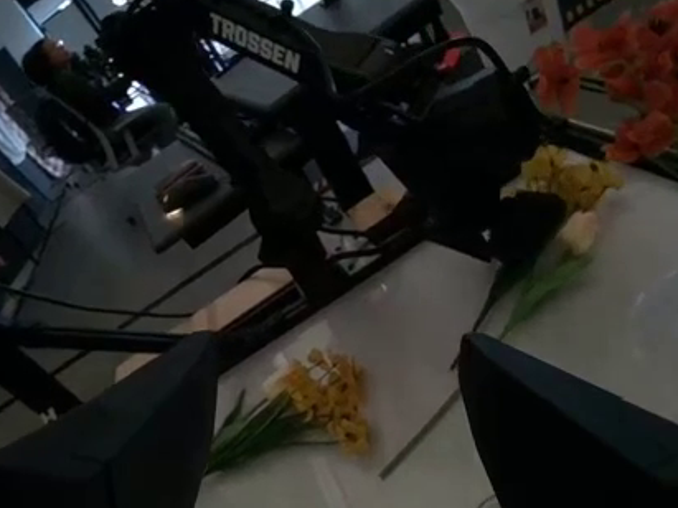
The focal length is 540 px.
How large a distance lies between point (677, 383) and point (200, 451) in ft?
1.439

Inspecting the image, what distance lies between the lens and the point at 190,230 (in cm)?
97.8

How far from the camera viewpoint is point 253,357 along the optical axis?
0.689m

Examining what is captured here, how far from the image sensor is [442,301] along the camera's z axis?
61.0cm

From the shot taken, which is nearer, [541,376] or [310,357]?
[541,376]

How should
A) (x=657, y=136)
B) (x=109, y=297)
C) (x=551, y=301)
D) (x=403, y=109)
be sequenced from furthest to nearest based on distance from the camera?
(x=109, y=297), (x=551, y=301), (x=403, y=109), (x=657, y=136)

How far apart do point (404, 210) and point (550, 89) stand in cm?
48.1

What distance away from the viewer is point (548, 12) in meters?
2.394

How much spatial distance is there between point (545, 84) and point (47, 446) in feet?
0.945

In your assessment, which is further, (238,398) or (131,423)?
(238,398)

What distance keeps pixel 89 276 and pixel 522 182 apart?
3.430m

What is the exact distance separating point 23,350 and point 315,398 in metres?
0.356

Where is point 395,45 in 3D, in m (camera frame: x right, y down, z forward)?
(0.047, -0.180, 0.469)

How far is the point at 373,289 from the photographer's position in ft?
2.236

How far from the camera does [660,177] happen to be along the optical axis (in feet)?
1.957

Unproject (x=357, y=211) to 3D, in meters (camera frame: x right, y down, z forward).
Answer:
(0.026, -0.065, 0.836)

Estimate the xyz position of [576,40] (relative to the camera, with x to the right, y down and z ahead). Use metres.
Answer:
(0.117, -0.106, 0.277)

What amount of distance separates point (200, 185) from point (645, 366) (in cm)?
80.9

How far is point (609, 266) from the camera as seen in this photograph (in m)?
0.540

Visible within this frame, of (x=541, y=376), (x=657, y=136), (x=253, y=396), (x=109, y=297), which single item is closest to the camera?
(x=541, y=376)

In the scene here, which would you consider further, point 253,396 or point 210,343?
point 253,396

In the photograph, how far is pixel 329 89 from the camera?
45.6cm

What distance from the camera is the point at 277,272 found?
31.46 inches
